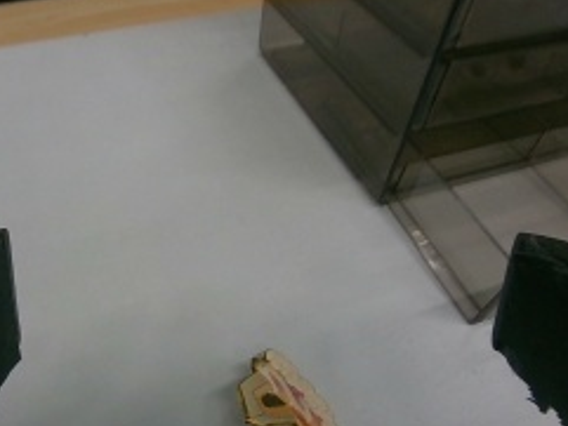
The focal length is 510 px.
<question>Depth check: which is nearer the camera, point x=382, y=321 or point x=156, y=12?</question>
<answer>Point x=382, y=321.</answer>
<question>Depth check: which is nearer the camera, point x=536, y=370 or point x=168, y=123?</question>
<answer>Point x=536, y=370.</answer>
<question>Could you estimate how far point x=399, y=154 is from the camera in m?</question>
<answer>Approx. 0.211m.</answer>
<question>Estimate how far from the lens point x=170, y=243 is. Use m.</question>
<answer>Approx. 0.204m.</answer>
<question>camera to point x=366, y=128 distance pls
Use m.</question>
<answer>Approx. 0.225m.</answer>
